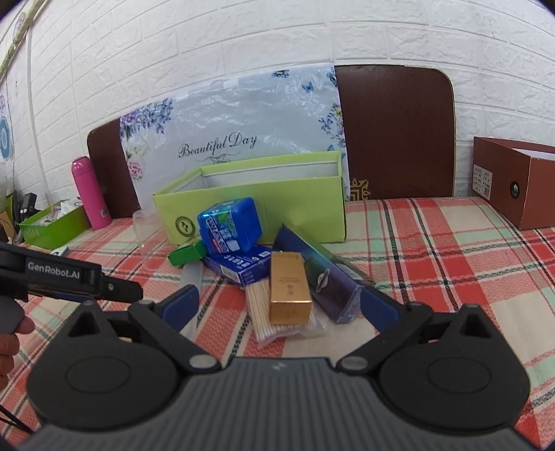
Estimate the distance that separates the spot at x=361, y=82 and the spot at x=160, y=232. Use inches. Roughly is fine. That's roughly 16in.
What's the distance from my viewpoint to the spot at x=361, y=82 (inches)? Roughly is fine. Around 14in.
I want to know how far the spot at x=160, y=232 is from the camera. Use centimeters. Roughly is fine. Depth: 39cm.
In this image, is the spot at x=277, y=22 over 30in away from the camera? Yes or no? No
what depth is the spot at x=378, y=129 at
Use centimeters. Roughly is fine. That's 39cm.
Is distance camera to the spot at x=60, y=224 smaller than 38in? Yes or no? Yes
